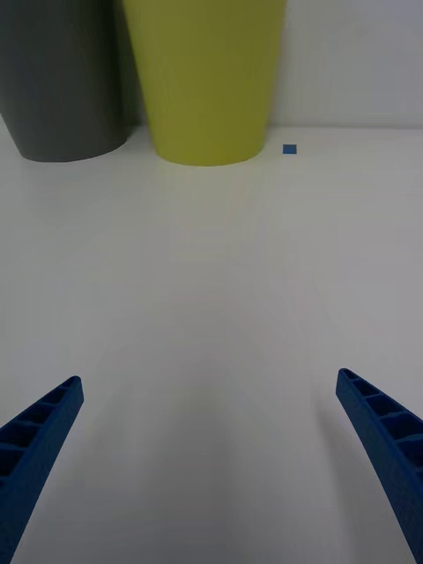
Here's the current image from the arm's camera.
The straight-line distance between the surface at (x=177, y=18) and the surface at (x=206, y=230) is 21 cm.
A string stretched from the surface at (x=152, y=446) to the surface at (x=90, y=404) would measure 4 cm.
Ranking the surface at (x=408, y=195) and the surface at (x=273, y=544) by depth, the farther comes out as the surface at (x=408, y=195).
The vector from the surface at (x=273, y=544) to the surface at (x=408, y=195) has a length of 36 cm.
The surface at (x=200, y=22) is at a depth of 33 cm.
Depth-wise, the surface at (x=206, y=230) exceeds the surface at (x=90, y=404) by 14 cm.
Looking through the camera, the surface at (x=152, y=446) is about 17 cm away.
